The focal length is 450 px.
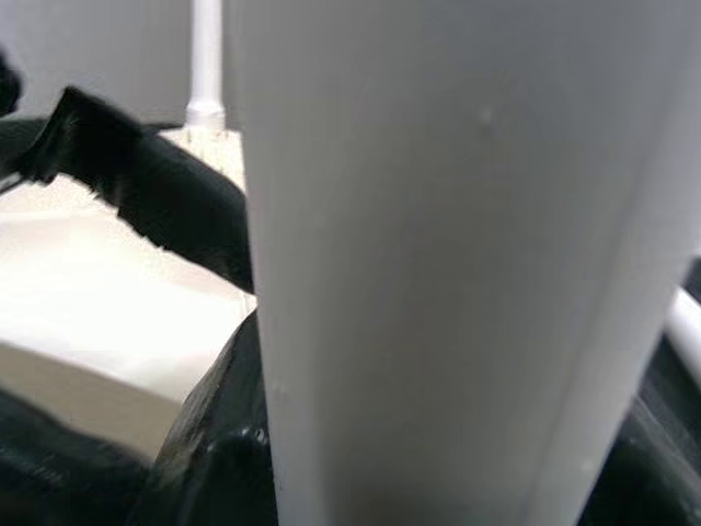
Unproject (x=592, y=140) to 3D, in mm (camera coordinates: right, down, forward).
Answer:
(22, -11, 41)

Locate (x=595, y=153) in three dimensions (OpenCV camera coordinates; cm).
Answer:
(2.3, -1.0, 4.1)

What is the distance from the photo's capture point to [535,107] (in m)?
0.039

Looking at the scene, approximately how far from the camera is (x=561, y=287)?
4.6 cm

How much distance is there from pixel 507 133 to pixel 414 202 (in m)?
0.011

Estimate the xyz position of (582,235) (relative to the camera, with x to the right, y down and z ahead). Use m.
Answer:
(0.023, -0.002, 0.044)

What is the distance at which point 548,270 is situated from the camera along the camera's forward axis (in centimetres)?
4.5

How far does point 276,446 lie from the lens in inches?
2.40

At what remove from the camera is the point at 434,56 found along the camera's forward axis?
0.130 ft

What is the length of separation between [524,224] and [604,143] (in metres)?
0.010

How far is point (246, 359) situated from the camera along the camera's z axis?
0.063 meters

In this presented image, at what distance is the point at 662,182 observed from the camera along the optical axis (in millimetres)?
44

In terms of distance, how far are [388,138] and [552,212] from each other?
0.69 inches

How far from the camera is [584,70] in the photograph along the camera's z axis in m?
0.038

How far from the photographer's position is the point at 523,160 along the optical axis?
0.041 metres
